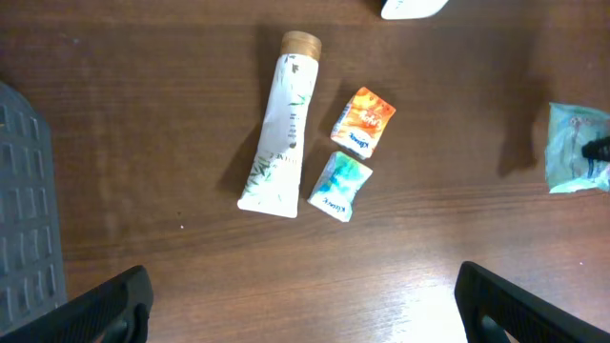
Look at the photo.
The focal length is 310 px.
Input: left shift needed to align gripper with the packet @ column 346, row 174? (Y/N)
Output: N
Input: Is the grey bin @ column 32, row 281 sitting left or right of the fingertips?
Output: left
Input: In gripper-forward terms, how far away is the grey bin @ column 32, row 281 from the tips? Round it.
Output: 12 centimeters
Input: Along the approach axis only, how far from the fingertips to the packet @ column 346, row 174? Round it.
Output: 26 centimeters
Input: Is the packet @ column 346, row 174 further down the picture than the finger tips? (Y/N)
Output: N
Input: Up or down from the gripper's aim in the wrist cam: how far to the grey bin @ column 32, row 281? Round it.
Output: down 13 centimeters
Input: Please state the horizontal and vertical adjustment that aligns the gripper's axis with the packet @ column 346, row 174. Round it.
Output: right 5 centimeters, then down 9 centimeters
